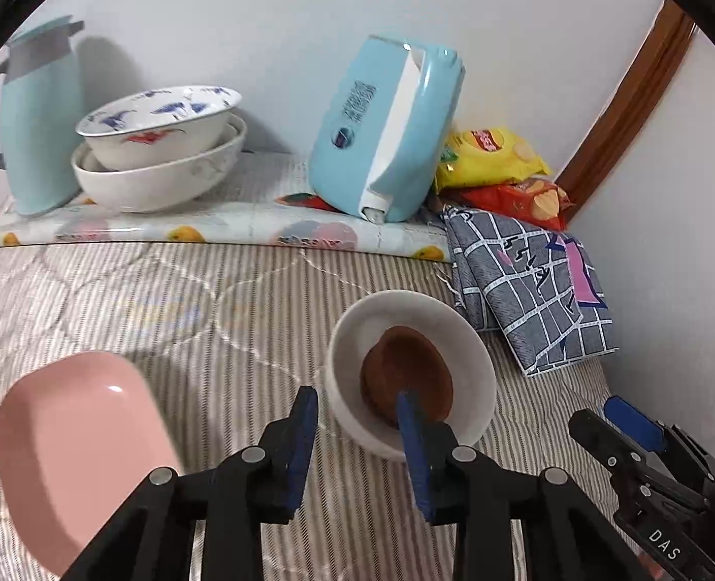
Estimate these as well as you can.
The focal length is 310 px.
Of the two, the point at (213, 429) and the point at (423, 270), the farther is the point at (423, 270).
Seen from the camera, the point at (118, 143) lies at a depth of 0.18 m.
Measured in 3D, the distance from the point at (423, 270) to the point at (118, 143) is 0.33 m.
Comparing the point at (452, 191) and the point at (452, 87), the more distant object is the point at (452, 191).
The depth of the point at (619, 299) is 0.42 m.
